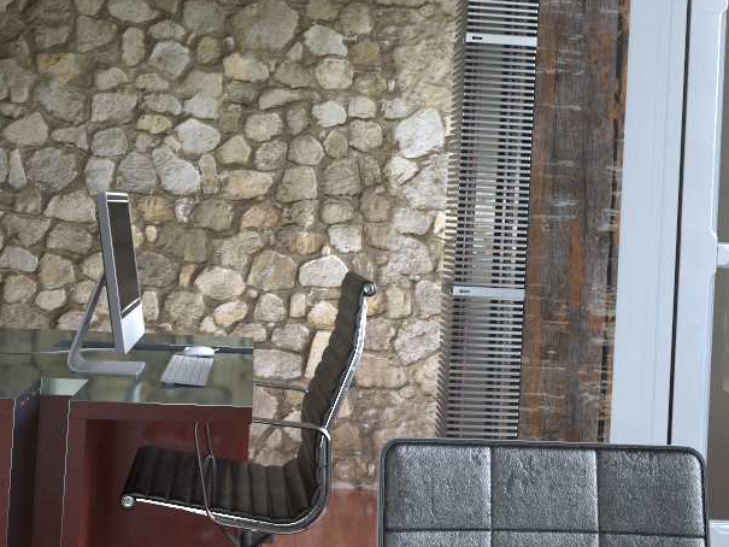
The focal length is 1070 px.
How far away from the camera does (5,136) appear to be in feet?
14.7

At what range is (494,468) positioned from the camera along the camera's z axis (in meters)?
1.39

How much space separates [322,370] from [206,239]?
1.66m

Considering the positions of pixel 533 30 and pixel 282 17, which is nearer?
pixel 533 30

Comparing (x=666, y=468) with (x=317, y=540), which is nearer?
(x=666, y=468)

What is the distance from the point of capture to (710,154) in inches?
67.6

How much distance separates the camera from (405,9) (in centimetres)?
460

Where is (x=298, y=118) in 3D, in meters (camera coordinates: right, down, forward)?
(-0.29, -0.67, 4.58)

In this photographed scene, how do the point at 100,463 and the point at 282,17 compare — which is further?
the point at 282,17

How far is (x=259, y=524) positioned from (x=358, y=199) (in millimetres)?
2141

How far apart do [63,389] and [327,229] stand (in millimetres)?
2004

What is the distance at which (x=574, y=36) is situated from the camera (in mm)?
1675

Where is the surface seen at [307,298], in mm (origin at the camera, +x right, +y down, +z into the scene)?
(-245, 104, 4637)

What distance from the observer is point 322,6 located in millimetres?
4562

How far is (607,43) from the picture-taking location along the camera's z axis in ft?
5.52

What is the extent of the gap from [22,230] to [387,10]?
1.82m

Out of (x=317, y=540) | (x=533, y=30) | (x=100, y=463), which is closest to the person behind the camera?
(x=533, y=30)

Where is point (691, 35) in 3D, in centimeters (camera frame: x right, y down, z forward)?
(53, -38, 170)

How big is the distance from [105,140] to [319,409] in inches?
84.8

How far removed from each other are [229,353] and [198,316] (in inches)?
49.0

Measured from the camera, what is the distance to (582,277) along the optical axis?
5.58 ft

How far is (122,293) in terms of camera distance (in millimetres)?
2810

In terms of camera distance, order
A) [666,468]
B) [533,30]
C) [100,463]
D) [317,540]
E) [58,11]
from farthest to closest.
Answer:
1. [58,11]
2. [317,540]
3. [100,463]
4. [533,30]
5. [666,468]
